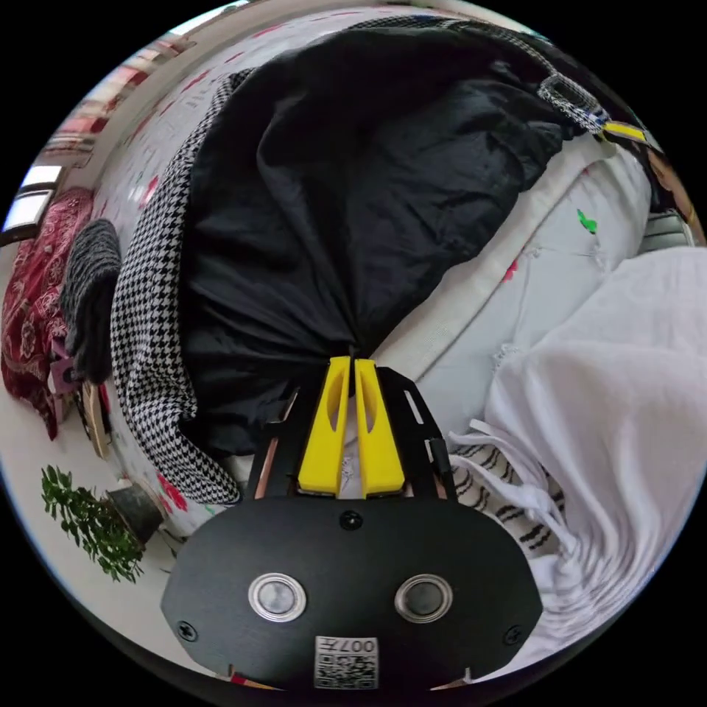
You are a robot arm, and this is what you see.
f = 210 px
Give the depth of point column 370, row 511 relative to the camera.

Approx. 4.7 centimetres

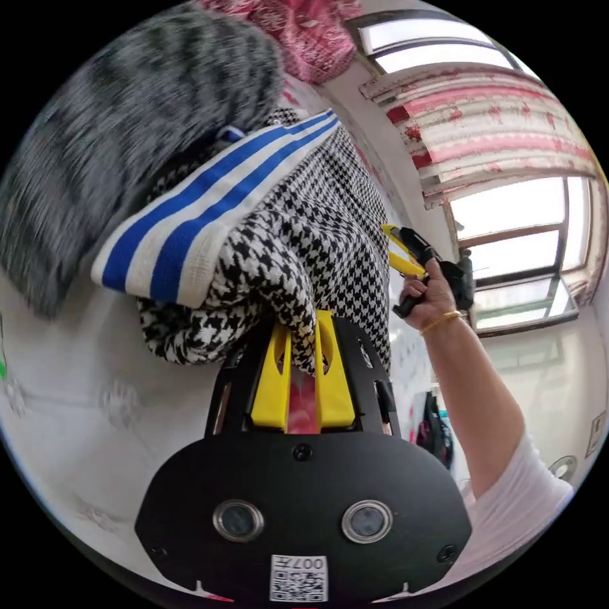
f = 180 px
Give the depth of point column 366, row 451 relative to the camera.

Approx. 4.4 centimetres

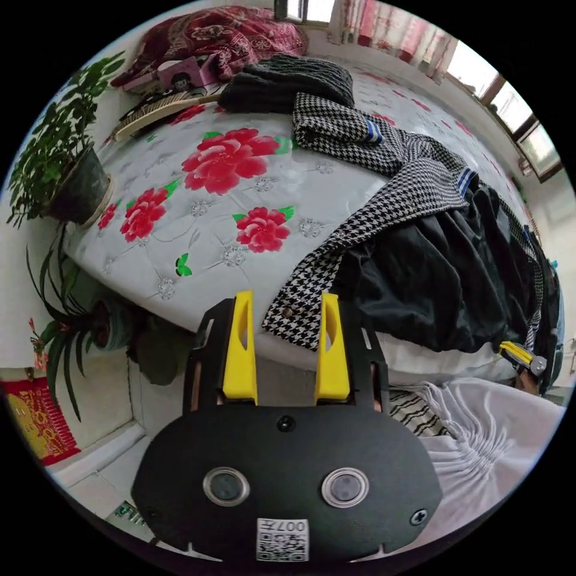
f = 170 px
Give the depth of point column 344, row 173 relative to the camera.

Approx. 27.9 centimetres

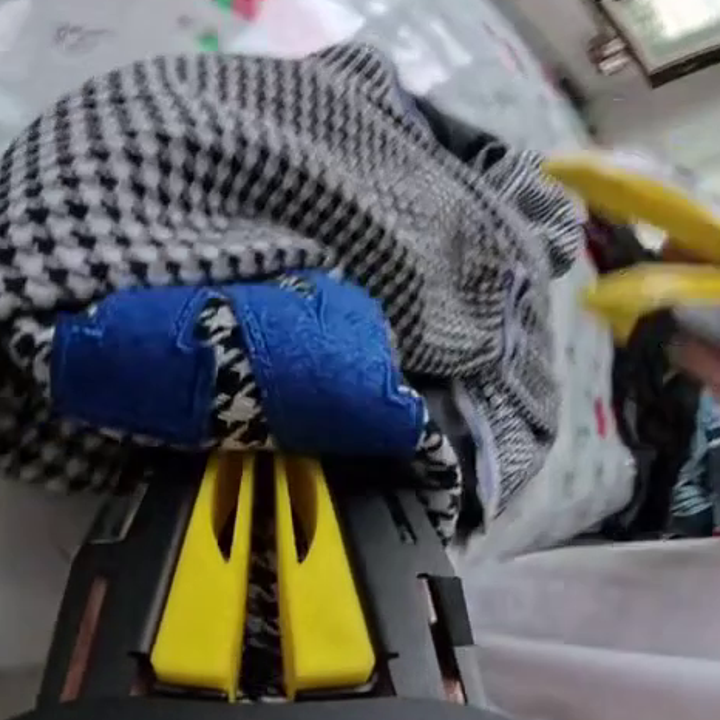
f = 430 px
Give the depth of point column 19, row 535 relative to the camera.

Approx. 16.0 centimetres

